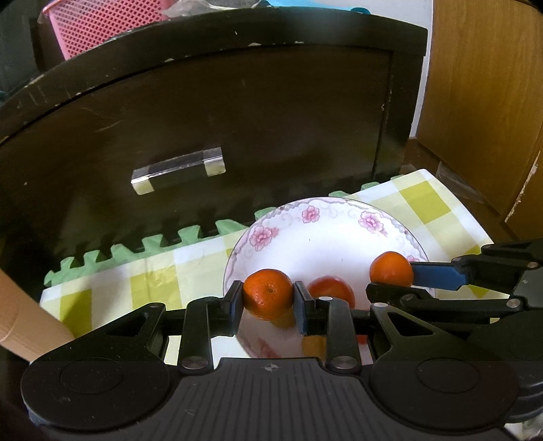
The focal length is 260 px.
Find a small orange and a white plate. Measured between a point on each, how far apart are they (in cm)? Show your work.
Small orange: pixel (268, 293), depth ≈ 14.0 cm
White plate: pixel (310, 239), depth ≈ 25.4 cm
Offset across the image ≈ 4.8 cm
Depth offset = 25.4 − 14.0 = 11.4 cm
Distance = √(offset across the image² + depth offset²) = √(4.8² + 11.4²) = 12.4 cm
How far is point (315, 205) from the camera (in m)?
0.255
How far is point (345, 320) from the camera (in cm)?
8.5
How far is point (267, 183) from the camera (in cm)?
27.4
